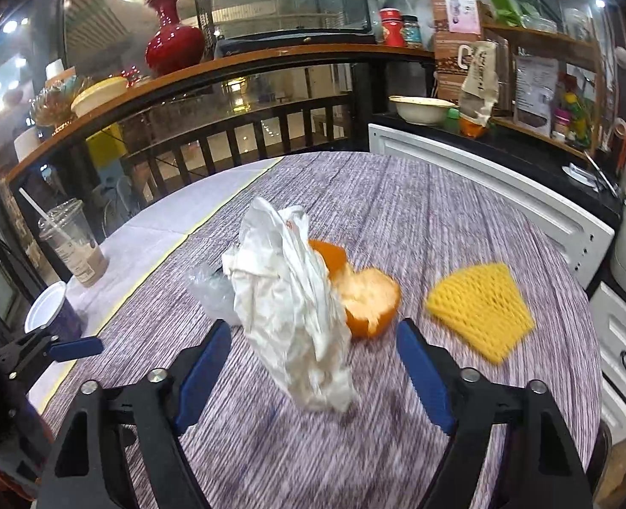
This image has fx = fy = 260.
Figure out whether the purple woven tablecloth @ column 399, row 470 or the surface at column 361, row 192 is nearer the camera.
The purple woven tablecloth @ column 399, row 470.
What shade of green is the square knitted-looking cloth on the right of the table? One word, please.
Yellow
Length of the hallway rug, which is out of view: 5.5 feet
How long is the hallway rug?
5.5 feet
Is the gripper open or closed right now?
It's open.
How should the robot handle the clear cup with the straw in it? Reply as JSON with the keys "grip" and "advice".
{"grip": "gentle", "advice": "Hold it upright around the sides without squeezing, so the plastic doesn't buckle and the drink doesn't spill."}
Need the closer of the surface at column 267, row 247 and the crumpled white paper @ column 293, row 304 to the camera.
The crumpled white paper @ column 293, row 304.
